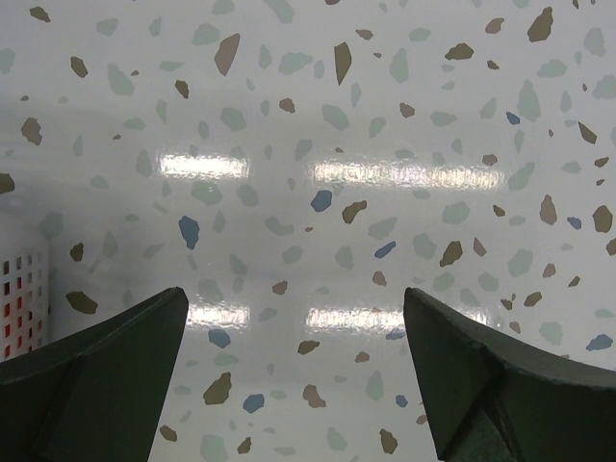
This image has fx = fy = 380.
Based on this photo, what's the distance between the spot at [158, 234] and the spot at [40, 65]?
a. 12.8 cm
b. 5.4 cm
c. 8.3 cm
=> a
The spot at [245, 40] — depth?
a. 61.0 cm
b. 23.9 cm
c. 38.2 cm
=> b
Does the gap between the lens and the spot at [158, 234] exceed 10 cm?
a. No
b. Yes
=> b
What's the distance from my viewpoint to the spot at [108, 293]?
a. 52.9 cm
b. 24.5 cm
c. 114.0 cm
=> b
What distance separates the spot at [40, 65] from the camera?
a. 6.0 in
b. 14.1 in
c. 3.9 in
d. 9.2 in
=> d
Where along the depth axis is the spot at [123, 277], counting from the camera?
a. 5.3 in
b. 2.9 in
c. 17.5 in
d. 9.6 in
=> d
